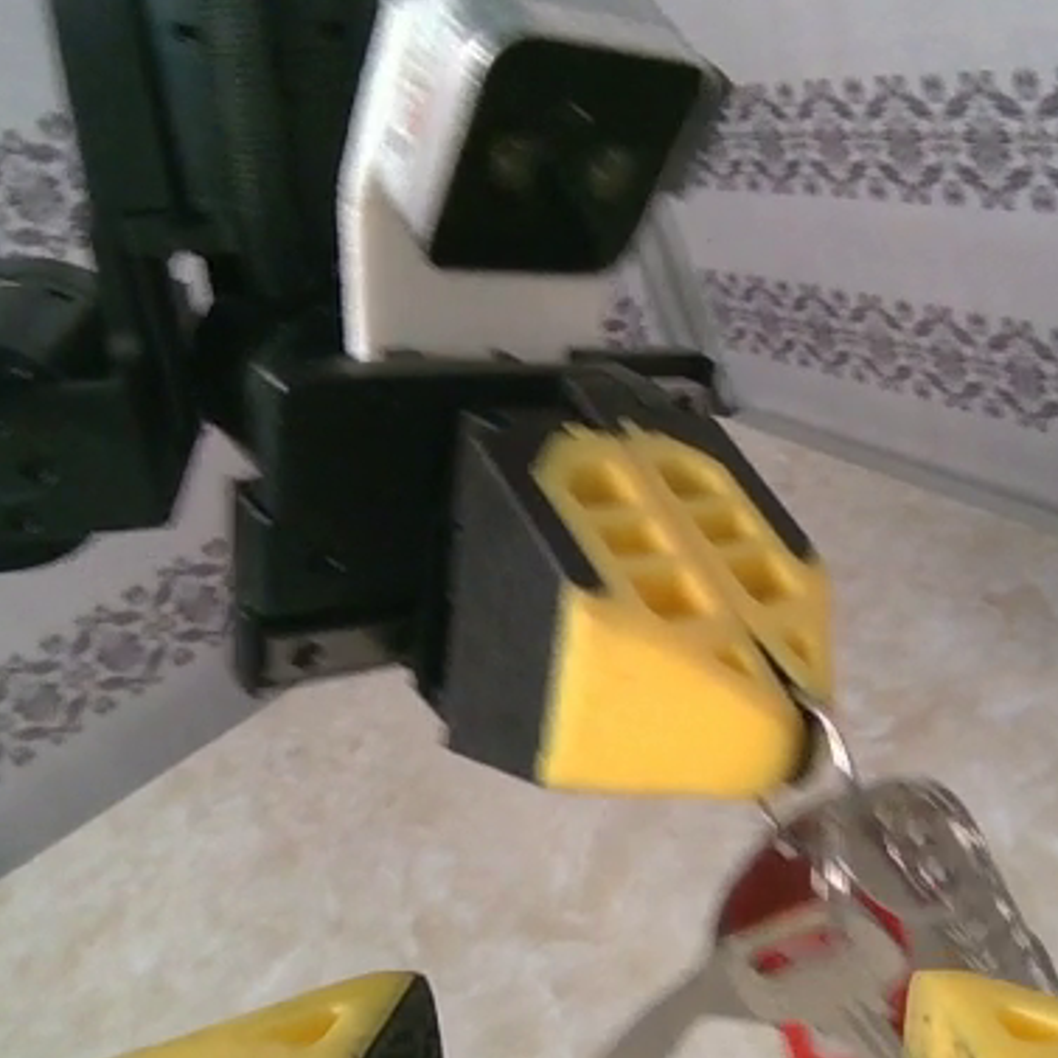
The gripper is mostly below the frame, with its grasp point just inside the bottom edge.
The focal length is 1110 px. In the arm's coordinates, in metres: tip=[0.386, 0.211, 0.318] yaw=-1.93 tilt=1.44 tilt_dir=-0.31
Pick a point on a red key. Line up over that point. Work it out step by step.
Red key: pixel (770, 913)
Going straight down, the gripper lands: below the picture
Error right in the picture ≈ 0.001 m
Error up in the picture ≈ 0.046 m
Picture right, in the arm's axes = (cos(yaw), sin(yaw)) = (cos(-1.93), sin(-1.93)) = (-0.352, -0.936)
Picture up, in the arm's axes = (-sin(yaw), cos(yaw)) = (0.936, -0.352)
Move = error right × picture right + error up × picture up = 0.001 × (-0.352, -0.936) + 0.046 × (0.936, -0.352) = (0.043, -0.017) m
Goal = tip + move = (0.386, 0.211) + (0.043, -0.017) = (0.429, 0.194) m
Distance to move = √(0.043² + (-0.017)²) = 0.046 m
Already lined up (within 0.02 m)? 0.046 ≥ 0.02, so no
